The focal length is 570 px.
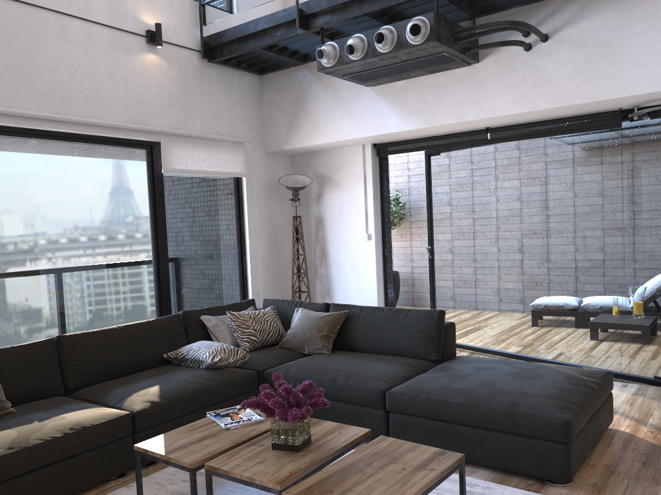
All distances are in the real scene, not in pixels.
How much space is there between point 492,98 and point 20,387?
3686 millimetres

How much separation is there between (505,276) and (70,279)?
3703 millimetres

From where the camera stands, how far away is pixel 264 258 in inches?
223

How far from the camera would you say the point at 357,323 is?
13.8 ft

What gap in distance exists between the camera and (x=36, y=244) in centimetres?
396

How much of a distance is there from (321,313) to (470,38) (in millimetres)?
2213

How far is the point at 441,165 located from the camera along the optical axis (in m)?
5.86

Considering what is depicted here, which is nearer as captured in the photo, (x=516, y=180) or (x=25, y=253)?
(x=25, y=253)

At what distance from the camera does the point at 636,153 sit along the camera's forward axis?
430 centimetres

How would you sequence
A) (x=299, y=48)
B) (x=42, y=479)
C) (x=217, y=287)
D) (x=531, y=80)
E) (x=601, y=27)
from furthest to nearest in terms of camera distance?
1. (x=217, y=287)
2. (x=299, y=48)
3. (x=531, y=80)
4. (x=601, y=27)
5. (x=42, y=479)

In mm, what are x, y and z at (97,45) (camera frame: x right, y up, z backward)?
(-1728, 1563, -4238)

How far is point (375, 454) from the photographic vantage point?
234cm

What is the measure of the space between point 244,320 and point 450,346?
154cm

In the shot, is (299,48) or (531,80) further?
(299,48)

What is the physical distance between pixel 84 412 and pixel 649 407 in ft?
11.5

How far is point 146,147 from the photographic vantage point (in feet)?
15.3

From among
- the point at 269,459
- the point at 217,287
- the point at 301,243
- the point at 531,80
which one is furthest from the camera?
the point at 301,243

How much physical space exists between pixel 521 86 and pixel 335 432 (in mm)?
2878

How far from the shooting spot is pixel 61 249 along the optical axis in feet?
13.4

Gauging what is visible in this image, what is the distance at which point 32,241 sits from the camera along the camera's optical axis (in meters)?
3.94

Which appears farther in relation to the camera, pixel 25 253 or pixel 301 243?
pixel 301 243

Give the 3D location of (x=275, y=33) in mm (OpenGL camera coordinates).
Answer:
(-443, 1795, -4599)

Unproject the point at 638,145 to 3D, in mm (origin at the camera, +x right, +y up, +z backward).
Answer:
(2302, 832, -4284)
